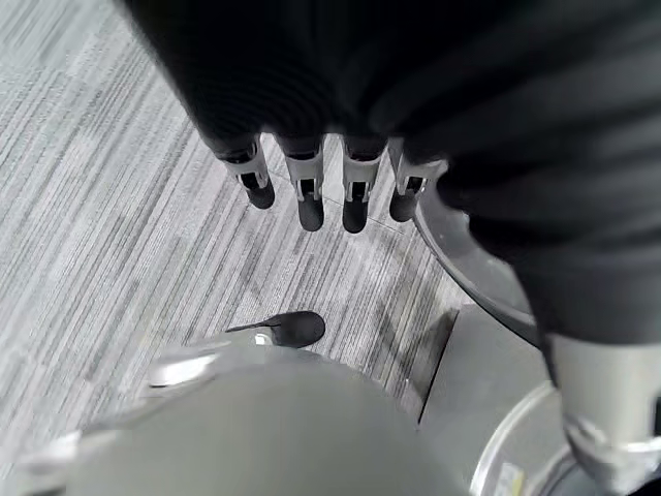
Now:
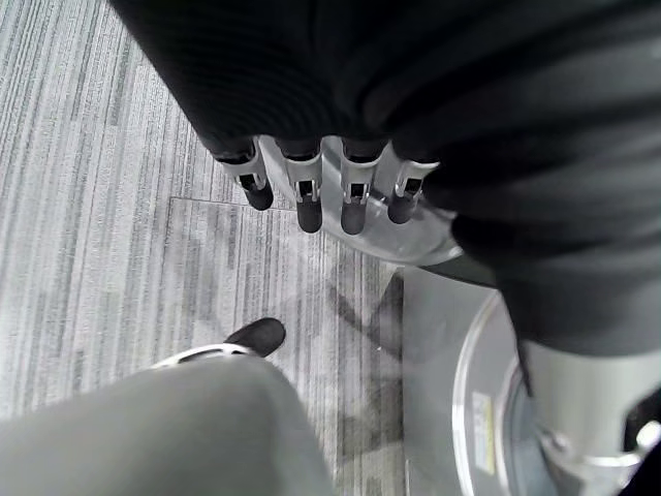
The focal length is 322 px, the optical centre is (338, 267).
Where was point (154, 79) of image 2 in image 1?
hidden
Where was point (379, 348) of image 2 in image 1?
[407, 380]
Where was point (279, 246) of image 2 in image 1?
[346, 248]
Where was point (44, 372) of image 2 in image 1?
[97, 290]
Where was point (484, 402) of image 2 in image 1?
[515, 476]
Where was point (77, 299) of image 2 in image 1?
[151, 233]
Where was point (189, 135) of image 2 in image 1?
hidden
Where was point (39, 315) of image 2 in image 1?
[112, 236]
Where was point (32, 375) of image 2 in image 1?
[85, 288]
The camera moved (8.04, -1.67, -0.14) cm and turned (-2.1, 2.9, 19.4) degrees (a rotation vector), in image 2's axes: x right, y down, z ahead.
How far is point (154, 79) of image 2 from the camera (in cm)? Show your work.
In image 1: hidden, so can't triangulate
Estimated depth ≈ 60.4 cm
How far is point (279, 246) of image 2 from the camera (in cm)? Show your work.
In image 1: (346, 248)
Lens distortion: small
Corrected for the turn = (346, 248) rotated by (2.1, -2.9, -19.4) degrees = (321, 237)
Shift in x = 321 - 279 = 42 px
Pixels from centre = 321 - 338 = -17 px
Depth = (focal length × move right - pixels from centre × move ahead) / shift = (322 × 8.04 - (-17) × (-0.14)) / 42 = (2588.88 - 2.38) / 42 = 2586.5 / 42 = 61.6 cm
